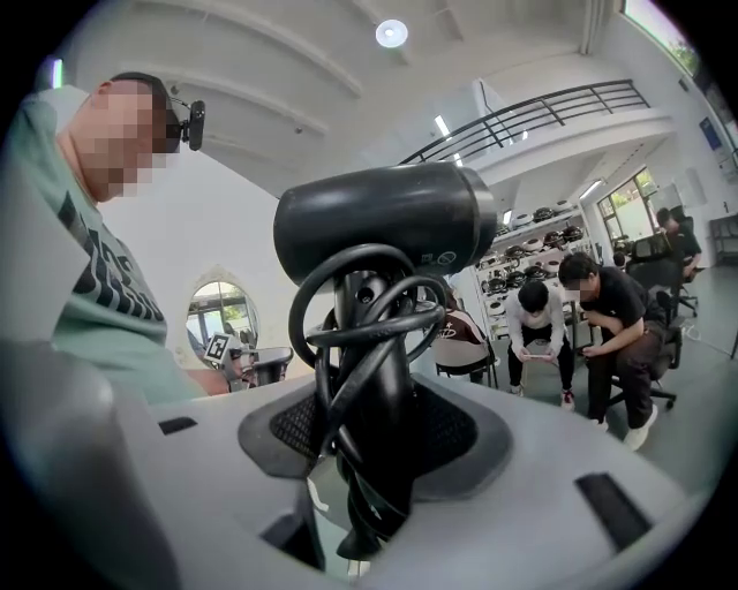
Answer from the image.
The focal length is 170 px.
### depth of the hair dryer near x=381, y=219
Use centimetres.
about 10 cm

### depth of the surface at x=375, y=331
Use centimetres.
about 8 cm

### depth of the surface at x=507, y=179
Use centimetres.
about 199 cm

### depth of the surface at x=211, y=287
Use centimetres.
about 89 cm

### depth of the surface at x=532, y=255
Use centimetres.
about 203 cm

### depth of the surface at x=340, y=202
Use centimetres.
about 10 cm

